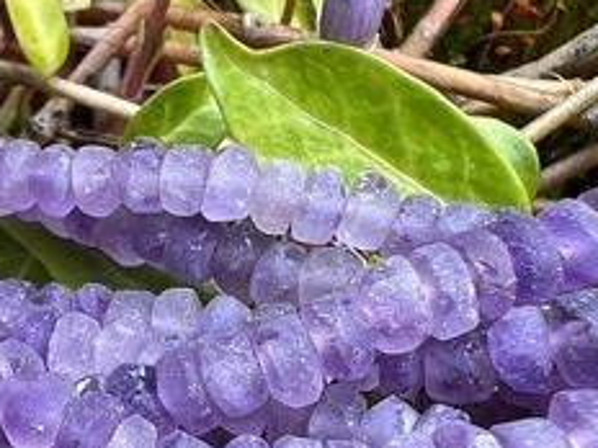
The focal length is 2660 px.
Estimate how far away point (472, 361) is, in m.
0.14
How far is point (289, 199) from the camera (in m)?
0.14
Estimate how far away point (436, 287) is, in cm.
13.7
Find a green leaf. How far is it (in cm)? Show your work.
Location: (354, 119)
Edges: (202, 57), (524, 189)
Size in pixels = √((524 − 202)² + (189 − 57)²) = 348 px
Physical size ≈ 2.0 cm
Depth = focal length × physical size ÷ size in pixels = 2660 × 2.0 ÷ 348 = 15.3 cm
